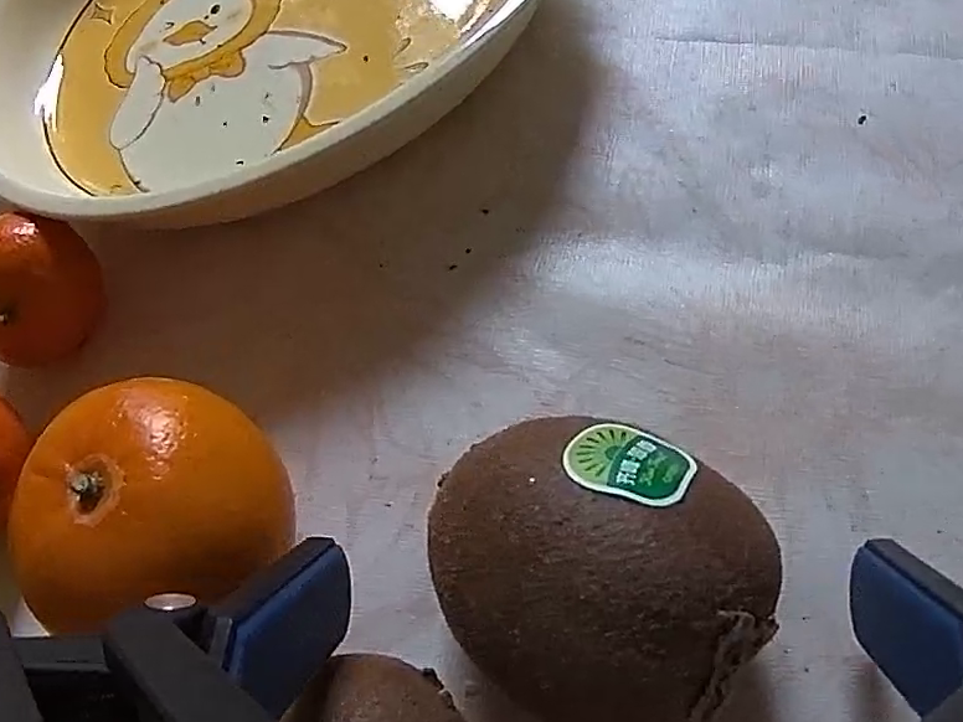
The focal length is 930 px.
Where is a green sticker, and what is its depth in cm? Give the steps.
Pixel: (611, 458)
Endpoints: (568, 444), (689, 484)
Size in pixels = sqrt((689 - 568)^2 + (484 - 444)^2) = 127 px
Physical size: about 2.1 cm
Depth = focal length * physical size / size in pixels = 930 * 2.1 / 127 = 15.4 cm
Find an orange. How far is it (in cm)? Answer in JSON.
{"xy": [148, 486], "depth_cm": 14.6}
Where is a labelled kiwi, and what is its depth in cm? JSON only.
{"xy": [617, 614], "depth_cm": 13.2}
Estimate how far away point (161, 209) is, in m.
0.19
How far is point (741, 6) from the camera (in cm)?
24.3
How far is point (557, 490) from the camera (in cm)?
14.3
